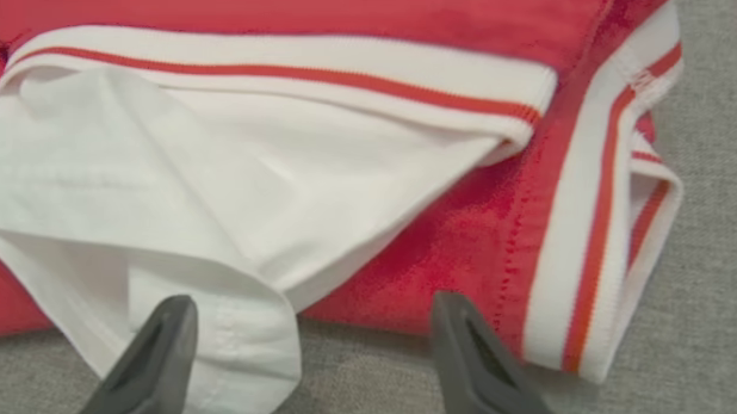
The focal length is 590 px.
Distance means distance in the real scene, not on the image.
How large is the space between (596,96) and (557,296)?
5.0 centimetres

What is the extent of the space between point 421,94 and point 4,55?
0.162m

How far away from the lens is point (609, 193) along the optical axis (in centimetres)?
12.8

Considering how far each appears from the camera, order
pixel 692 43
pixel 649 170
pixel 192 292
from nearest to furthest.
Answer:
pixel 192 292
pixel 649 170
pixel 692 43

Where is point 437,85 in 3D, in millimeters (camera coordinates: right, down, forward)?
(15, -26, 135)

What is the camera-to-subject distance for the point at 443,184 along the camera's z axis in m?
0.125

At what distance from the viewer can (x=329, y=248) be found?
0.126 meters

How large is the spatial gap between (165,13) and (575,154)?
12.6cm

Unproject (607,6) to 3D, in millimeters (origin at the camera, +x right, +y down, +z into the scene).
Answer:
(50, -42, 136)

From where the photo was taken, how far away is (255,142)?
5.76 inches

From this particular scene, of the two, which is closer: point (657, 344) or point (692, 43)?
point (657, 344)

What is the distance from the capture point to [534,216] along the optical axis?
0.402ft

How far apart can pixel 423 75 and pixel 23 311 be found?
0.127 metres

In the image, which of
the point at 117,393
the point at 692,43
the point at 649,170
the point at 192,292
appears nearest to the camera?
the point at 117,393

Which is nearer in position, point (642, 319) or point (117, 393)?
point (117, 393)

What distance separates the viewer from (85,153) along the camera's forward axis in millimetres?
134

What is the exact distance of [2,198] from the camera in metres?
0.134

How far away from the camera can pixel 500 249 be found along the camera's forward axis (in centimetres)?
12.1

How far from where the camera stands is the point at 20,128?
14.9cm

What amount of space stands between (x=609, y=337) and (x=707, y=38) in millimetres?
125

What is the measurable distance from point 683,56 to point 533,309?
0.386ft

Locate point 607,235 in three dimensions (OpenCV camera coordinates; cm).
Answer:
(4.6, 0.6, 12.2)
